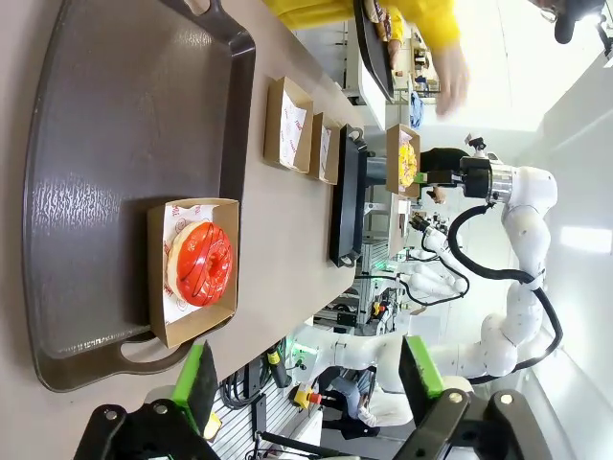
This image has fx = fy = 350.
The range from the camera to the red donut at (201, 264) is 34.3 cm.
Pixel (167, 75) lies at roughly 31.6 cm from the camera.
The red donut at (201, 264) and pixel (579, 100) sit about 355.7 cm from each other.
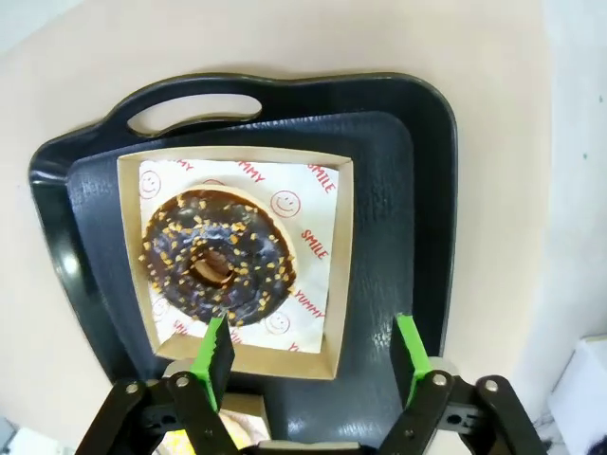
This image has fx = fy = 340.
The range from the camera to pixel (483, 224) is 20.6 cm.
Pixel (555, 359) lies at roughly 131.7 cm from the camera.
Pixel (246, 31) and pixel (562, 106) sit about 120.3 cm from each other.
